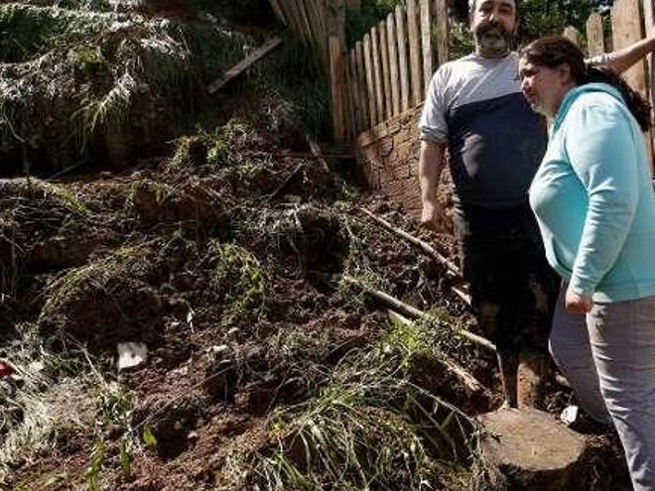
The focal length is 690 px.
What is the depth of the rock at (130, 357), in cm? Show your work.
Edges: (117, 352), (148, 352)
Actual size ≈ 15.6 cm
Size in pixels = 148 − 117 = 31 px
Depth = focal length × actual size ÷ size in pixels = 690 × 15.6 ÷ 31 = 347.2 cm
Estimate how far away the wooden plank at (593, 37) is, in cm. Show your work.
Edges: (594, 12), (595, 56)
Actual size ≈ 20.9 cm
Size in pixels = √((595 − 594)² + (56 − 12)²) = 44 px
Depth = focal length × actual size ÷ size in pixels = 690 × 20.9 ÷ 44 = 327.7 cm
